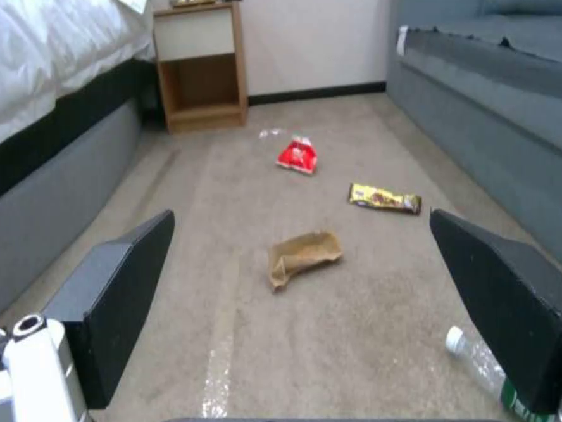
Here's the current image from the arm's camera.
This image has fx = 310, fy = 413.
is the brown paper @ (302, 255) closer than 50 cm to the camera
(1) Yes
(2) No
(2) No
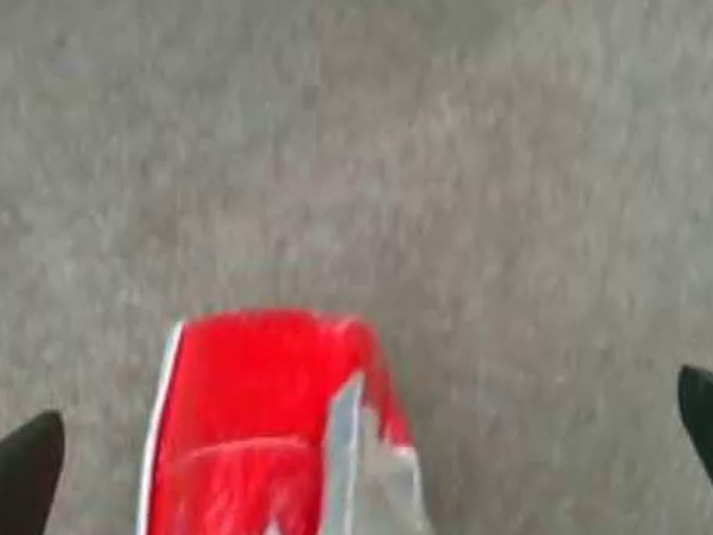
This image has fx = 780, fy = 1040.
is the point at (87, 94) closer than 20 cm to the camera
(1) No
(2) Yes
(1) No
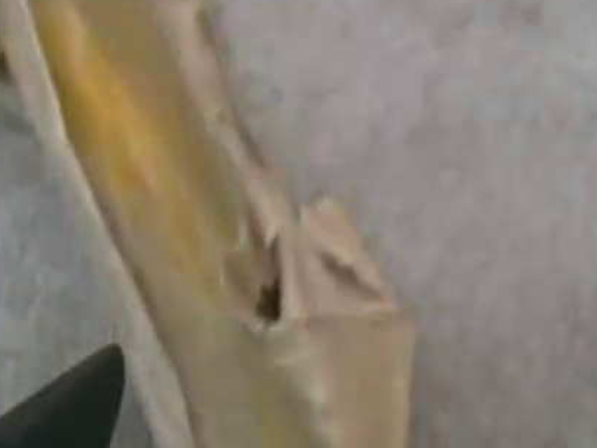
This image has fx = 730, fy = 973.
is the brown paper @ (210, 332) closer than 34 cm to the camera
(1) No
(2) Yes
(2) Yes
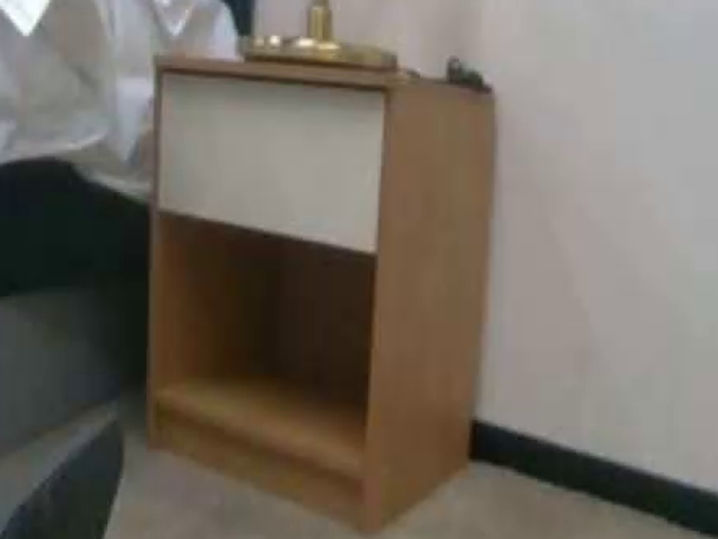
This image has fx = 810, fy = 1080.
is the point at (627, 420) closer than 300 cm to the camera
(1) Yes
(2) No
(1) Yes
